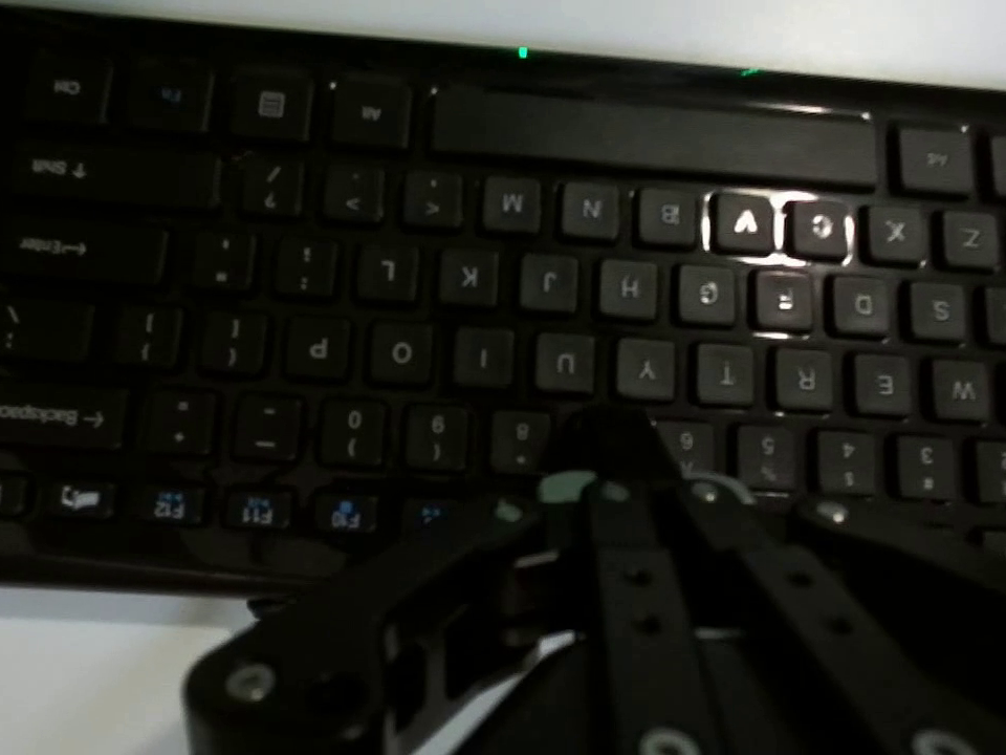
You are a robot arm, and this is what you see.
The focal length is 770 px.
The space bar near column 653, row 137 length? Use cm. It comes to about 10.9 cm.
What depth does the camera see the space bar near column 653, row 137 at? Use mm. About 189 mm.
